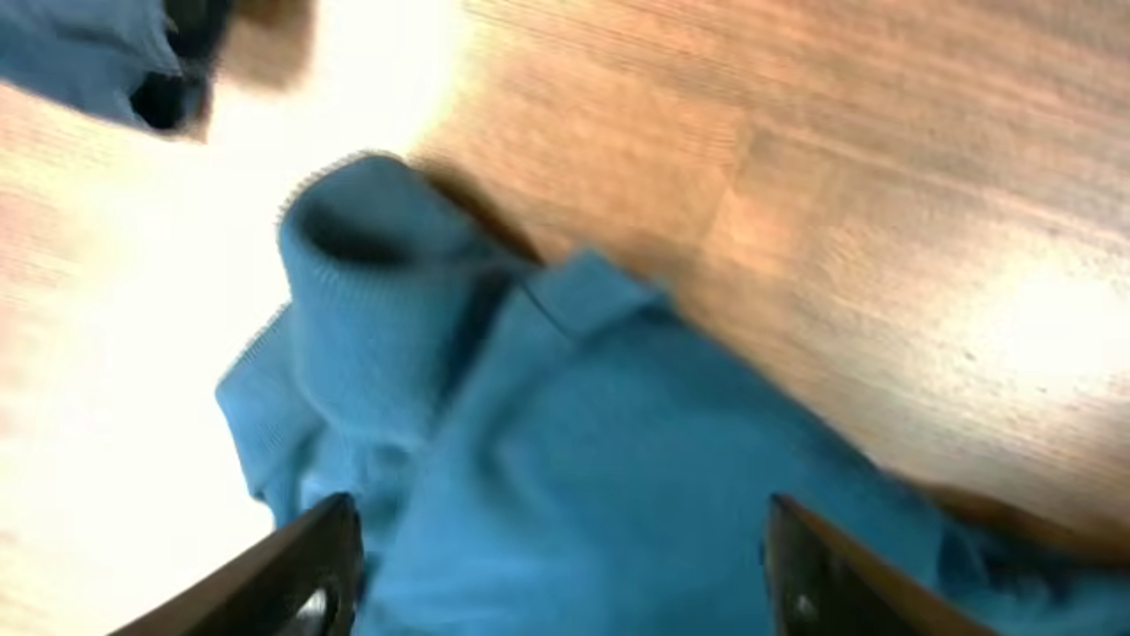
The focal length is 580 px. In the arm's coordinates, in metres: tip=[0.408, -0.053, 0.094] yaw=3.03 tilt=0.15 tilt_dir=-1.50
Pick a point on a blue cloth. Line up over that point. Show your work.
Blue cloth: pixel (562, 451)
Where the gripper would land: (570, 357)
Gap right in the image ≈ -0.003 m
Gap up in the image ≈ -0.028 m
Image right, in the arm's axes = (cos(yaw), sin(yaw)) = (cos(3.03), sin(3.03)) = (-0.994, 0.111)
Image up, in the arm's axes = (-sin(yaw), cos(yaw)) = (-0.111, -0.994)
Move = gap right · image right + gap up · image up = -0.003 · (-0.994, 0.111) + (-0.028) · (-0.111, -0.994) = (0.006, 0.027) m
Target = tip + move = (0.408, -0.053) + (0.006, 0.027) = (0.414, -0.026) m
Distance to move = √(0.006² + 0.027²) = 0.028 m
Lined up before the move (within 0.02 m)? 0.028 ≥ 0.02, so no
